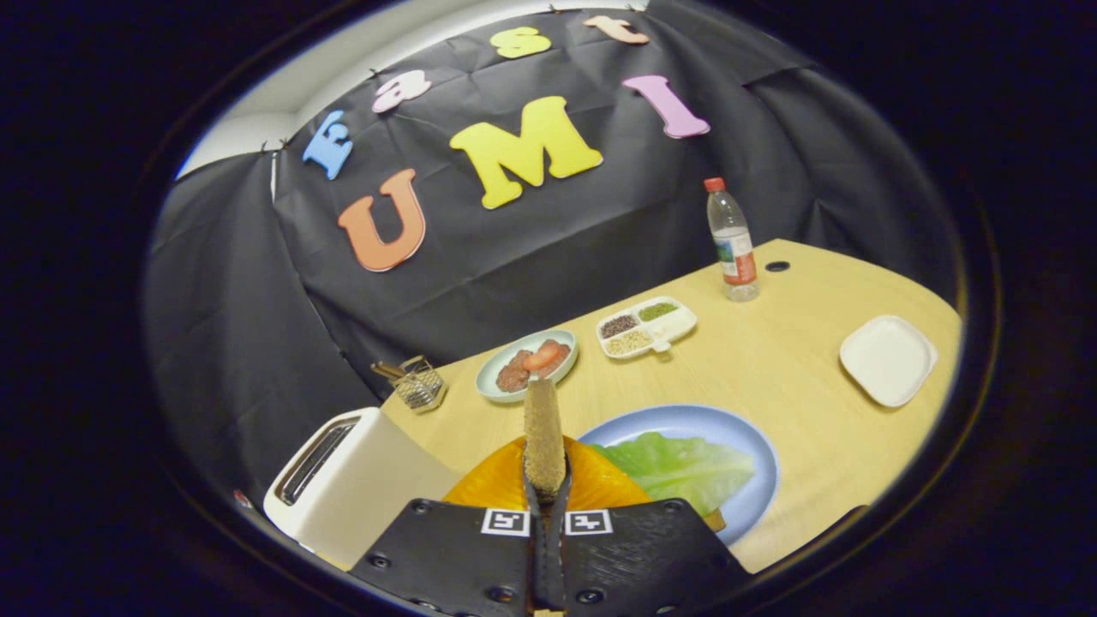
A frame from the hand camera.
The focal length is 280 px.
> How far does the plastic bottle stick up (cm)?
22.6 cm
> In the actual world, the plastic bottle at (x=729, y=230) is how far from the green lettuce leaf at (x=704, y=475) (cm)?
38.0 cm
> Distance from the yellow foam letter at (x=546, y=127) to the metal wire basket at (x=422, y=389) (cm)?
82.2 cm
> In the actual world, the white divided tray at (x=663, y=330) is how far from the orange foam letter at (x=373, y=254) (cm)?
84.4 cm
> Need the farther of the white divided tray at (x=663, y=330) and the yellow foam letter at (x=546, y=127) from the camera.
the yellow foam letter
